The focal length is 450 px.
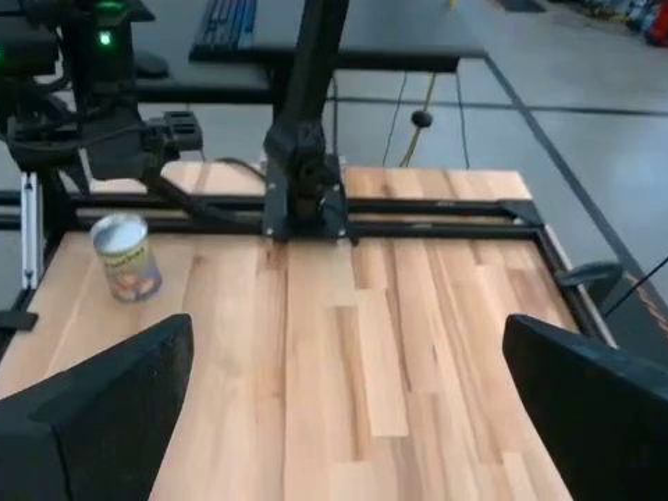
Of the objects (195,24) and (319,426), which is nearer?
(319,426)

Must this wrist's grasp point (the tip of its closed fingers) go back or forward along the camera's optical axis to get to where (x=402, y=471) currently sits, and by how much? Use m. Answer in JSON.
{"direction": "forward", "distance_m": 0.360}

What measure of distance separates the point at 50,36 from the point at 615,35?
488.9 centimetres

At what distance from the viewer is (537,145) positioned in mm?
2645

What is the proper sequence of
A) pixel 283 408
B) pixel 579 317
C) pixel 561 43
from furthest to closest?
1. pixel 561 43
2. pixel 579 317
3. pixel 283 408

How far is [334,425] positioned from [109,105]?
15.65 inches

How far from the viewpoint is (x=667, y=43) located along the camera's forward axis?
3.848 metres

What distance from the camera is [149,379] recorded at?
0.082m

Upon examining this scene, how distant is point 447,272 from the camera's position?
675 mm

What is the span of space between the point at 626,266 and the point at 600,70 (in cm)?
219.9

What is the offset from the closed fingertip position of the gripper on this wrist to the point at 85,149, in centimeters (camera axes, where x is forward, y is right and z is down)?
(29.9, -23.6, -11.3)

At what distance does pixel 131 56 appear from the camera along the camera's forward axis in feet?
1.337

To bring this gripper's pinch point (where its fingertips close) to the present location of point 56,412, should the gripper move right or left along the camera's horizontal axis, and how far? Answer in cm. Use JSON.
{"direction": "left", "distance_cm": 4.4}

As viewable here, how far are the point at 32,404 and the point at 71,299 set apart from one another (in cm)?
60.4

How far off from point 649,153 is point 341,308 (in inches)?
111.13

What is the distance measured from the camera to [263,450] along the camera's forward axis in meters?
0.470

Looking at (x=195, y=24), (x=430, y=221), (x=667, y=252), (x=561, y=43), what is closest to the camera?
(x=430, y=221)

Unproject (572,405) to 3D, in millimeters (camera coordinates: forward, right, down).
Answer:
(86, 45, 29)

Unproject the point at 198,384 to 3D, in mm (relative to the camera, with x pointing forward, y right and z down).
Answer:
(515, -157, 155)

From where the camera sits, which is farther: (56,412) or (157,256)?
(157,256)

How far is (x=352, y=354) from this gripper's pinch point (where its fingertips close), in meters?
0.466

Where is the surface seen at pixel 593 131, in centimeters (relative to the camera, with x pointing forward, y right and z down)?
(281.0, 157.2, -72.2)

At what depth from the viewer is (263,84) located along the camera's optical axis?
3.005 feet

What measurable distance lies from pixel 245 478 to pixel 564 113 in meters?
3.156

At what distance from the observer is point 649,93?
10.649ft

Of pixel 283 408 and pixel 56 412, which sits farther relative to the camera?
pixel 283 408

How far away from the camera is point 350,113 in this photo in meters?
2.729
